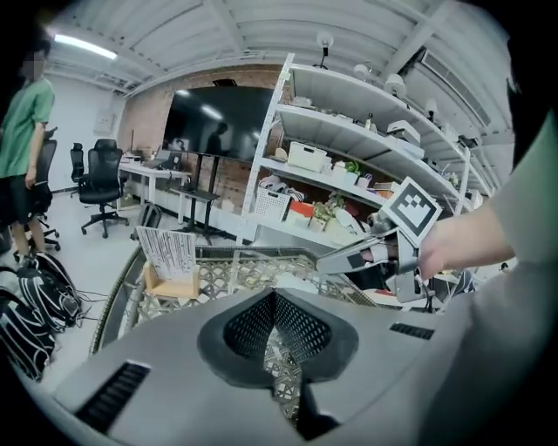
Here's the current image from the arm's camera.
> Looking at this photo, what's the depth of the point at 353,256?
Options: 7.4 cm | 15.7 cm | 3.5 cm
15.7 cm
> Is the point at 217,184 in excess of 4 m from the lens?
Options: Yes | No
No
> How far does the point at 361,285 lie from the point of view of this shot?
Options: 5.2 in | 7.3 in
7.3 in
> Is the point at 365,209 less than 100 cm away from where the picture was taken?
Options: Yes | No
No
